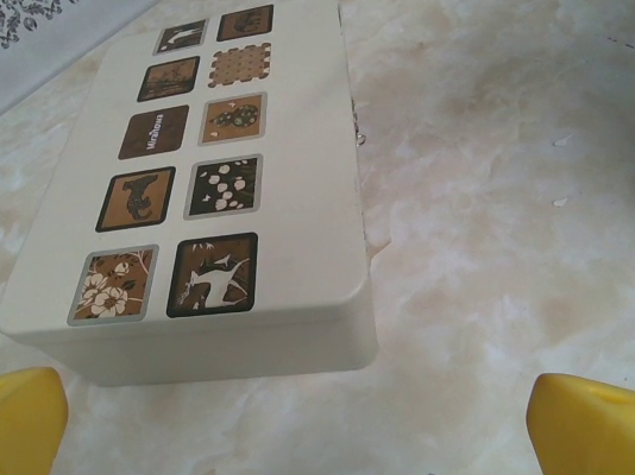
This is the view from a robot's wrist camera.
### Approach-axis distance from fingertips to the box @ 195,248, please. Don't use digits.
Twelve centimetres

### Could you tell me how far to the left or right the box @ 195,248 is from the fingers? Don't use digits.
Left: five centimetres

